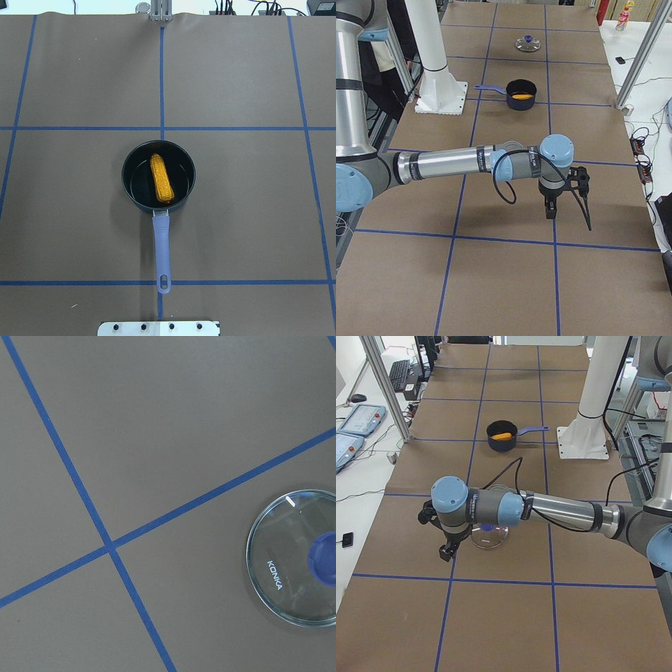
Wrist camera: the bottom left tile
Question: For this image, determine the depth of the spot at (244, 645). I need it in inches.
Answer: 16.2 inches.

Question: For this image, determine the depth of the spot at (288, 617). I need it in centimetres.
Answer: I'd say 41.8 centimetres.

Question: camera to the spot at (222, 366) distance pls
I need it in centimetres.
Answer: 44.4 centimetres from the camera.

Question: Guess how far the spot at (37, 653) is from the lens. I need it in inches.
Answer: It's 15.3 inches away.

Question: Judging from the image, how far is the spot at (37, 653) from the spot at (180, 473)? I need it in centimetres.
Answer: Estimated: 28.6 centimetres.

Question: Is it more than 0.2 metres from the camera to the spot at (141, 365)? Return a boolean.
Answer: True

